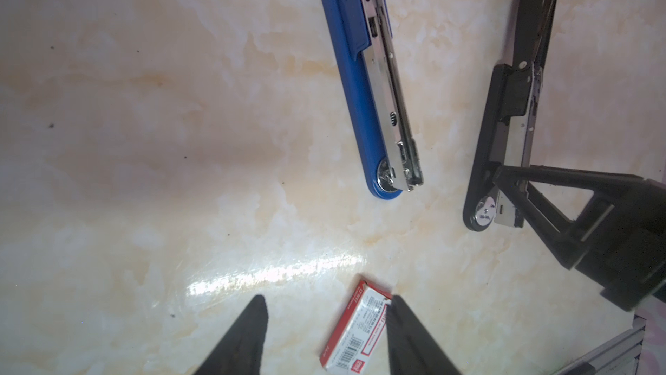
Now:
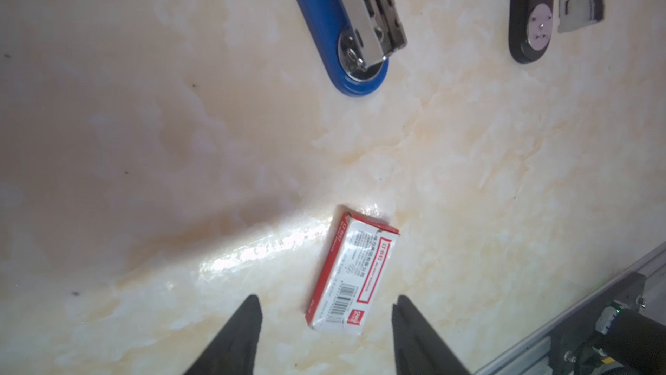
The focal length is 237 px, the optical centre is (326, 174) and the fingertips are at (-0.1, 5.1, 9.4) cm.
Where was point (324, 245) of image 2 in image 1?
[342, 303]
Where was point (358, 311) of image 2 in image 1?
[360, 361]
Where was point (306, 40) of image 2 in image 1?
[356, 161]
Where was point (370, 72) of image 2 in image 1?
[395, 189]
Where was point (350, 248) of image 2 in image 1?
[362, 309]
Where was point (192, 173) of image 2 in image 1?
[268, 239]
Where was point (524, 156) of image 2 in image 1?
[496, 252]
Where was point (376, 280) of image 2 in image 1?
[377, 337]
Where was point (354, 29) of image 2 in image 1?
[391, 165]
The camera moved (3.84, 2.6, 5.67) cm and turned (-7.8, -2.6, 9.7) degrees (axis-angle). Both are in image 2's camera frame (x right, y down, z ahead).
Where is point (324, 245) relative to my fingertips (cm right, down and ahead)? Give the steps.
Same point in image 1: (342, 303)
Lens distortion: small
Corrected for the turn = (342, 303) rotated by (7.8, 2.6, -9.7) degrees = (369, 260)
Disparity in x = 369 − 324 = 45 px
Pixels from centre = 369 − 326 = 43 px
Depth = (focal length × move right − pixels from centre × move ahead) ÷ disparity = (237 × 3.84 − 43 × 5.67) ÷ 45 = (910.08 − 243.81) ÷ 45 = 666.27 ÷ 45 = 14.8 cm
Right of the camera ≈ -0.1 cm
Down from the camera ≈ 4.2 cm
Offset = (right, down, depth) − fingertips = (-0.1, 4.2, 14.8) − (-0.1, 5.1, 9.4) = (0.0, -0.9, 5.4) cm
If I closed now, would that point be between the fingertips? no
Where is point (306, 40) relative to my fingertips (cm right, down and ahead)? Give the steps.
Same point in image 1: (356, 161)
Lens distortion: small, but non-square pixels can throw off triangulation
Estimated depth ≈ 12.4 cm
Right of the camera ≈ -1.1 cm
Down from the camera ≈ -6.5 cm
Offset = (right, down, depth) − fingertips = (-1.1, -6.5, 12.4) − (-0.1, 5.1, 9.4) = (-1.0, -11.6, 3.0) cm
If I closed now, would that point be between the fingertips? no
